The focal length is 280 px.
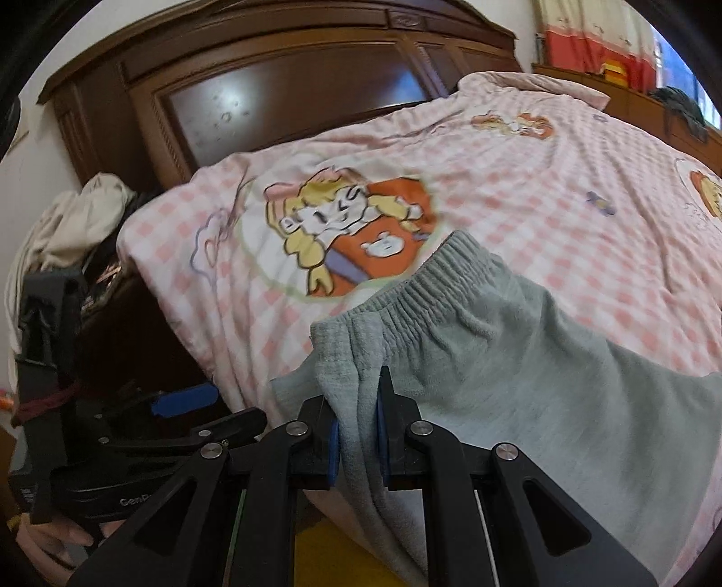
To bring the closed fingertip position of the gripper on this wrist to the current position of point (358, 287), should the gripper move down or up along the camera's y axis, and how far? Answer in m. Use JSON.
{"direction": "up", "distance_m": 0.050}

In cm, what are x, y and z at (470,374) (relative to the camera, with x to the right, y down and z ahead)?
(5.8, 3.7, 13.6)

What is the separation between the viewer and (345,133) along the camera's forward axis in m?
0.43

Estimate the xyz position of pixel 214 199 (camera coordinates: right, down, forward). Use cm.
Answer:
(-18.6, -13.1, 29.7)

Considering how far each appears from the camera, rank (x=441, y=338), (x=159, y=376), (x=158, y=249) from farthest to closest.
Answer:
(x=159, y=376) → (x=158, y=249) → (x=441, y=338)

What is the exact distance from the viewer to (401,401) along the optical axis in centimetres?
9.8

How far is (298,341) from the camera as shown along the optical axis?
0.22m

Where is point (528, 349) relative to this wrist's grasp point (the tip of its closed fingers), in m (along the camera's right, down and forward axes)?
(0.095, -0.010, 0.009)

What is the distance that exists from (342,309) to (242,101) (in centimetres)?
46.7

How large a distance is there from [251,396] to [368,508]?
7.47 inches

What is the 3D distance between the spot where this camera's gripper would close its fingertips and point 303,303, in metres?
0.12

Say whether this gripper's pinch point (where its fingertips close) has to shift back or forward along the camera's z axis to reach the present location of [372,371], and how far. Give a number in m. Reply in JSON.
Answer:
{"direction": "back", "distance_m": 0.020}

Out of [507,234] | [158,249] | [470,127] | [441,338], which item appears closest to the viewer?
[441,338]

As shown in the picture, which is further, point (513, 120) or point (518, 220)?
point (513, 120)

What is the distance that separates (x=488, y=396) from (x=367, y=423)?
0.240ft

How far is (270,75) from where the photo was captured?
396 mm

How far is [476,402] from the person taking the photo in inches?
5.19

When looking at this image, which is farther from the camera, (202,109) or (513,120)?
(513,120)

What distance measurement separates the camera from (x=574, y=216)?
266 millimetres

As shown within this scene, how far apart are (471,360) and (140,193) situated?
0.60 metres

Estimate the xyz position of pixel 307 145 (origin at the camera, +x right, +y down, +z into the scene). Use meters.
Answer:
(-0.087, -0.254, 0.388)

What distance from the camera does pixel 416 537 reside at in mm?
87

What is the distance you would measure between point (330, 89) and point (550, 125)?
0.54m

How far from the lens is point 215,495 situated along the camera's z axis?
0.163ft

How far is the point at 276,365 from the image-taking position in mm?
212

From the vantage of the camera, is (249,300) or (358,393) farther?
(249,300)

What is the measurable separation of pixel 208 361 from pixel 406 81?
77.5 cm
